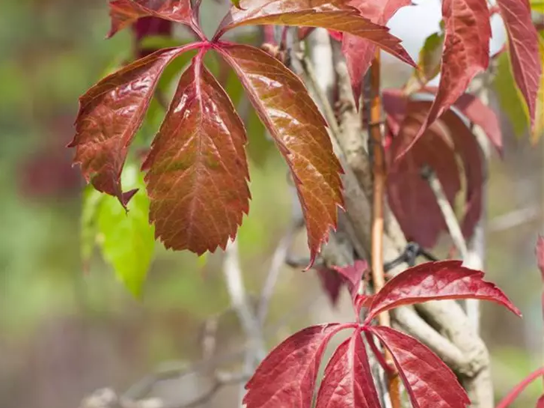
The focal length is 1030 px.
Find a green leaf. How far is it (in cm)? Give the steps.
Pixel: (126, 233)
Opposite edges: (125, 168), (135, 295)
Apparent size = √((135 − 125)² + (295 − 168)²) = 127 px
True size ≈ 5.6 cm
Depth = focal length × true size ÷ apparent size = 1030 × 5.6 ÷ 127 = 45.4 cm
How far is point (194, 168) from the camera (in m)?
0.316
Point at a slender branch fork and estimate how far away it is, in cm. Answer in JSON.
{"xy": [380, 221], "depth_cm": 37.4}
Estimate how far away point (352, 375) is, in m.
0.316
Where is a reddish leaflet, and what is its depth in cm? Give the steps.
Pixel: (437, 158)
Opposite edges: (426, 246), (434, 90)
Apparent size = √((434 − 426)² + (246 − 90)²) = 156 px
True size ≈ 6.3 cm
Depth = focal length × true size ÷ apparent size = 1030 × 6.3 ÷ 156 = 41.6 cm
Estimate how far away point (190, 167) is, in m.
0.316
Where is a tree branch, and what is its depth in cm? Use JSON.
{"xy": [153, 403], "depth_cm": 50.1}
